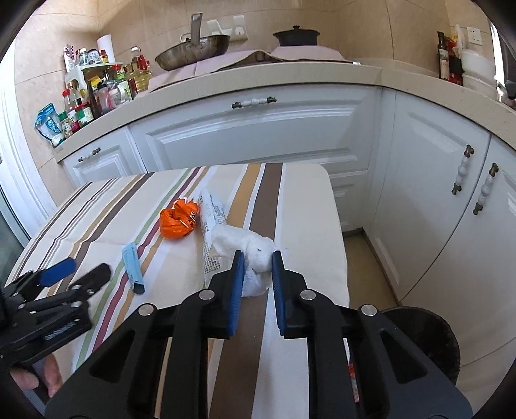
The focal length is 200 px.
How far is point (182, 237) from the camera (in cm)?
22.5
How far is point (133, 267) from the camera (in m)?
0.182
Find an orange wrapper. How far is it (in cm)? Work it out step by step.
Pixel: (176, 220)
Endpoints: (178, 199), (178, 238)
Span in the image = 238 - 199 = 39 px
Real span ~ 4.4 cm
Distance from the camera = focal length * real span / span in the image = 200 * 4.4 / 39 = 22.6 cm
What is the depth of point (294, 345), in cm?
11.9
